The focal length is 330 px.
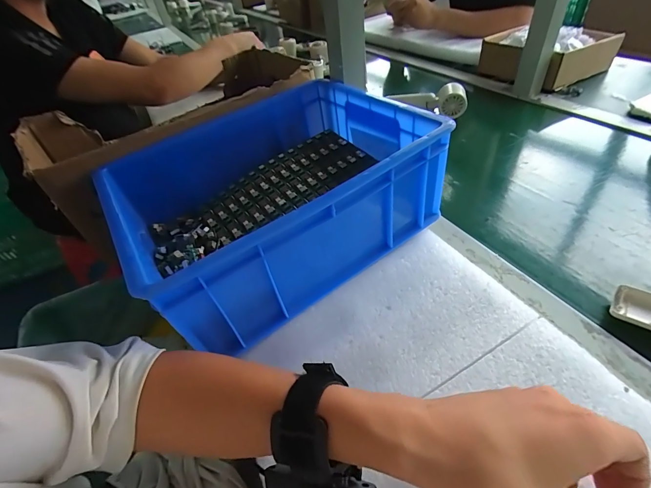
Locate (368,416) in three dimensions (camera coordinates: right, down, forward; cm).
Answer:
(2.3, 9.3, 17.6)

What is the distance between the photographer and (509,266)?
1.296 feet

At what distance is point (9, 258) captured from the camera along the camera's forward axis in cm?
155.5

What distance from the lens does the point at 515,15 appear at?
1.038 m

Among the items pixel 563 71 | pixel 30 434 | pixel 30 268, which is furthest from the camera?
pixel 30 268

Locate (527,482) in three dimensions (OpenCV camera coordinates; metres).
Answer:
(0.095, 0.112, 0.154)

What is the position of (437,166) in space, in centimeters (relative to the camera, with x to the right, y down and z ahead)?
(12.4, -8.6, 36.4)

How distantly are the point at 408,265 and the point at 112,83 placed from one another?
80.4cm

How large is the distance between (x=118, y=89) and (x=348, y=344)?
818 mm

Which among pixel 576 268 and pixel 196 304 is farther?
pixel 576 268

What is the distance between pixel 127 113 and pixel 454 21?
39.46 inches

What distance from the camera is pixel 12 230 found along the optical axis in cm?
154.6

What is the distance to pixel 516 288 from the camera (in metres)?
0.369

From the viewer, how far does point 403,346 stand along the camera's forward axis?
0.997ft

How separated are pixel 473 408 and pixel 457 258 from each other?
0.215 metres

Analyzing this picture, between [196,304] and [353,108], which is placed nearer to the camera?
[196,304]

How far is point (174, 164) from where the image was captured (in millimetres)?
429

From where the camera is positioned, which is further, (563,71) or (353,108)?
(563,71)

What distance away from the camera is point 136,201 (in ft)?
1.408

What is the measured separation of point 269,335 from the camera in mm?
337

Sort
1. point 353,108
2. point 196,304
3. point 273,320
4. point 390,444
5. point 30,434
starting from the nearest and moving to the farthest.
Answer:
point 390,444, point 30,434, point 196,304, point 273,320, point 353,108

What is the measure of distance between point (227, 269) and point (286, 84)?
1.156ft

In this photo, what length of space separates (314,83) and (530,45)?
0.468 meters
